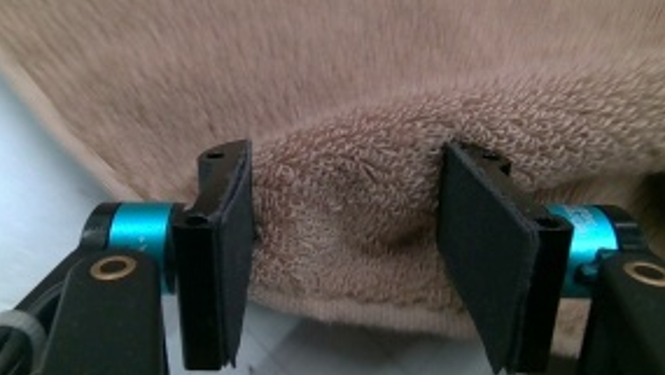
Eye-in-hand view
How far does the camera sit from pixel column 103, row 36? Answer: Around 136 mm.
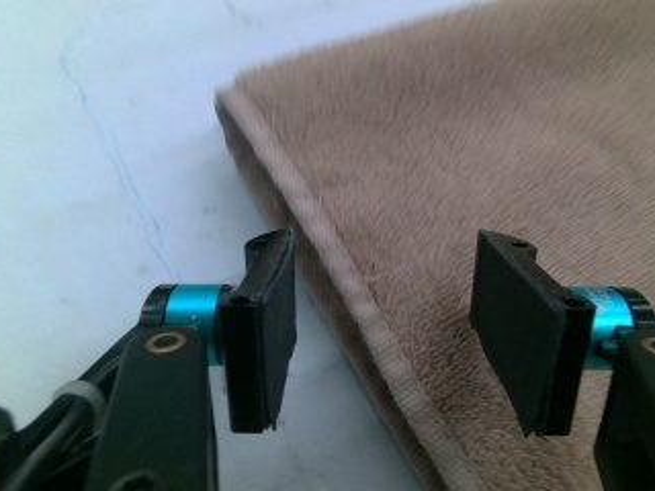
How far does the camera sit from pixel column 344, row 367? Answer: Around 115 mm.
